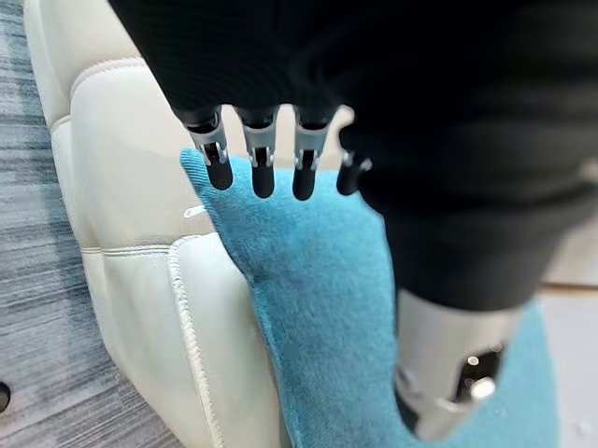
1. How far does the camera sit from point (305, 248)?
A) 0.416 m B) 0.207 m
B
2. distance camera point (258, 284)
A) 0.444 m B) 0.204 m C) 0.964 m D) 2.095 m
B
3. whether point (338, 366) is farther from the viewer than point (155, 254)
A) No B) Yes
A
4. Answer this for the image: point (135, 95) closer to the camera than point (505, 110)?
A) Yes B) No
B
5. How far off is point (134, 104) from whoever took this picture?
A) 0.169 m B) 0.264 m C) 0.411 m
B
